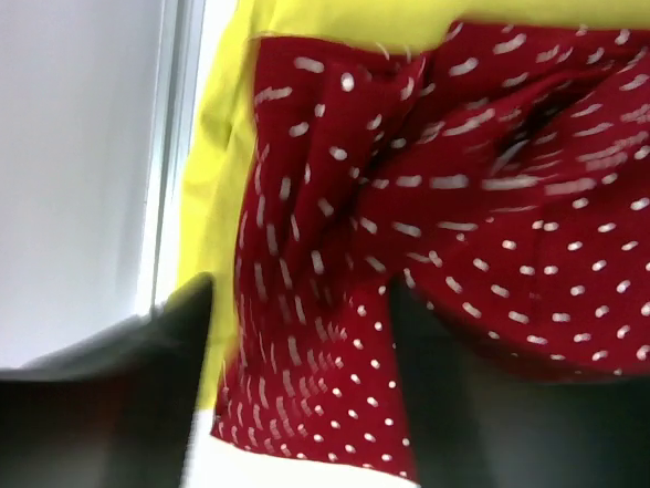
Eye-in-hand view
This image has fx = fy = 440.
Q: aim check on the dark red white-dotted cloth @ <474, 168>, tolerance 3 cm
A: no
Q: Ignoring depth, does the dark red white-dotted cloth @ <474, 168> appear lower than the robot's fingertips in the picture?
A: no
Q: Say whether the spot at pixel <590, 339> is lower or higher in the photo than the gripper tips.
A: lower
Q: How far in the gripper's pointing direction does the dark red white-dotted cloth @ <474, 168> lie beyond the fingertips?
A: ~28 mm
